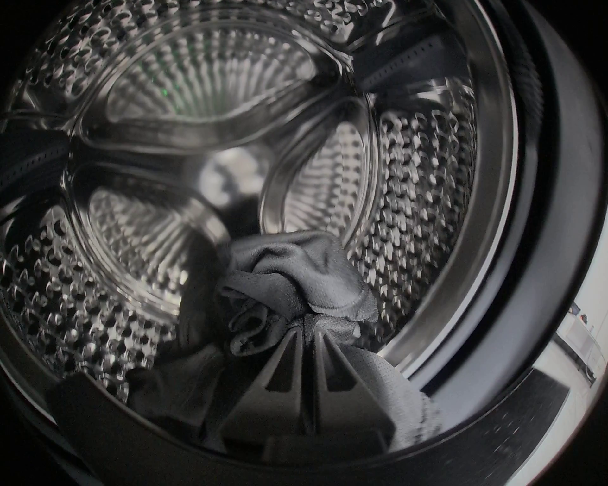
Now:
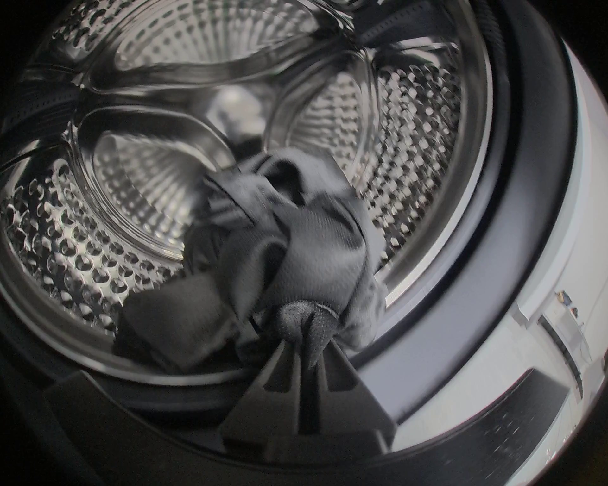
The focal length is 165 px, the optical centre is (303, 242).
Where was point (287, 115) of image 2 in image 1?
[284, 178]
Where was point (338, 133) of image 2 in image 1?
[339, 187]
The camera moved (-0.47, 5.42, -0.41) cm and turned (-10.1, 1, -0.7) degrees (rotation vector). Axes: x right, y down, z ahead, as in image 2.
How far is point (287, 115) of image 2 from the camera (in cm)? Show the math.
Match in image 1: (284, 178)
Lens distortion: too large to triangulate
Depth ~ 18.5 cm
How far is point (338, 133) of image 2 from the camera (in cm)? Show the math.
Match in image 1: (339, 187)
Lens distortion: too large to triangulate
Depth ~ 26.2 cm
